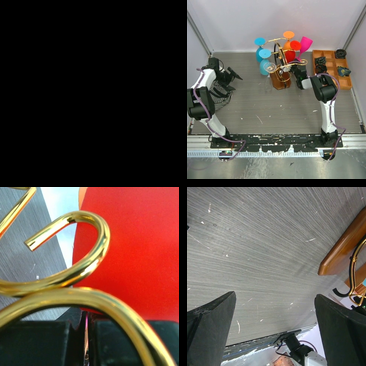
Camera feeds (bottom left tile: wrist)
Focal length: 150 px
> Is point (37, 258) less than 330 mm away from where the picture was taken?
Yes.
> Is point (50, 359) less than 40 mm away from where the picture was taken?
Yes.
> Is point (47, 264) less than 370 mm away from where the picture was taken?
Yes.
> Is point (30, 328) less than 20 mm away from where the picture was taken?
No.
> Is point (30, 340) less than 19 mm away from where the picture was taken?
No.
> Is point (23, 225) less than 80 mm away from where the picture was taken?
No.
